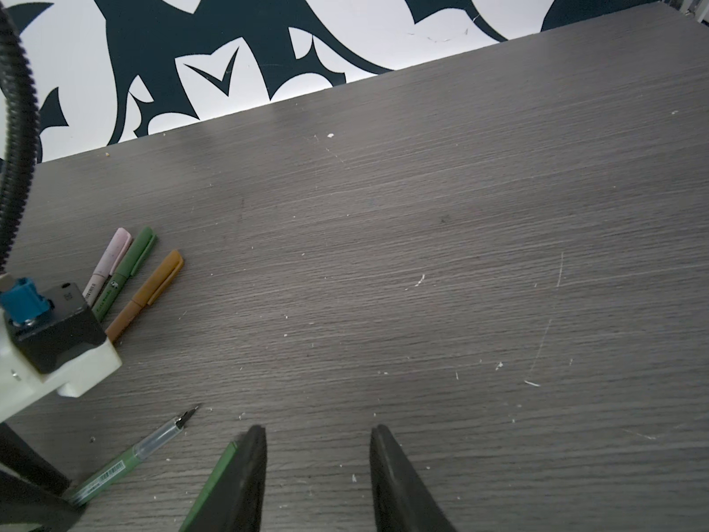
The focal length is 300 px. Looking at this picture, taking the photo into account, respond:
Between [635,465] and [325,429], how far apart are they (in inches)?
6.21

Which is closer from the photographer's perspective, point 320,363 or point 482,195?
point 320,363

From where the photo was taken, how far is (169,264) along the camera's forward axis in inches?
10.49

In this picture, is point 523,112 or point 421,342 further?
point 523,112

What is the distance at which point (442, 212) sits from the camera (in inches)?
10.61

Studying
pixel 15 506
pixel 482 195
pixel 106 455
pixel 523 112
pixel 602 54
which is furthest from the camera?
pixel 602 54

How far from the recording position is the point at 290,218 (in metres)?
0.292

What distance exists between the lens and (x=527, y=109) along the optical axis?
0.329 m

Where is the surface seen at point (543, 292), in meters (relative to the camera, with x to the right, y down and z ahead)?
(0.126, 0.017, 0.219)

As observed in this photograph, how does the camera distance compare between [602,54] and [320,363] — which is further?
[602,54]

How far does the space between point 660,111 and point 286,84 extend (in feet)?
1.379

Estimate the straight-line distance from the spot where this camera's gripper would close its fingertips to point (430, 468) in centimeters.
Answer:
10.8

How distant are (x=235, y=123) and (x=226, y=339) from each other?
316 millimetres

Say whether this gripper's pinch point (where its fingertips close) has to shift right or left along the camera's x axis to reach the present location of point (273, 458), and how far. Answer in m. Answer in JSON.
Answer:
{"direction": "left", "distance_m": 0.039}

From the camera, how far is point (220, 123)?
420 mm

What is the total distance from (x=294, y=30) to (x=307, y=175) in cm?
22.0

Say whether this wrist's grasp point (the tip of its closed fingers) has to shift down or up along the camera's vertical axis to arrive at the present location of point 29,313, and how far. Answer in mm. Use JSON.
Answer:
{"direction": "up", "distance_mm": 30}

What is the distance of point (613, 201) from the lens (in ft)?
0.831

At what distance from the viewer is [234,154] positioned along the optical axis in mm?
370

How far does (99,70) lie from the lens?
0.399 meters

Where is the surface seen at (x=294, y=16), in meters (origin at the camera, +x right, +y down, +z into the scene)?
(-0.081, -0.308, 0.388)

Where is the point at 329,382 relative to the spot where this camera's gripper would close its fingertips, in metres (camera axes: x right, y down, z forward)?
(-0.006, 0.023, 0.108)

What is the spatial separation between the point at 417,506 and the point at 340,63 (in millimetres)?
493

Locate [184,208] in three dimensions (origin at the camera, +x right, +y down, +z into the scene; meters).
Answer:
(-0.200, -0.063, 0.328)

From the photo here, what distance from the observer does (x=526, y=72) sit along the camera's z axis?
1.200 feet

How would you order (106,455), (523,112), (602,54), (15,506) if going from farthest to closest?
(602,54) > (523,112) > (106,455) > (15,506)

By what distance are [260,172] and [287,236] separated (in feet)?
0.362
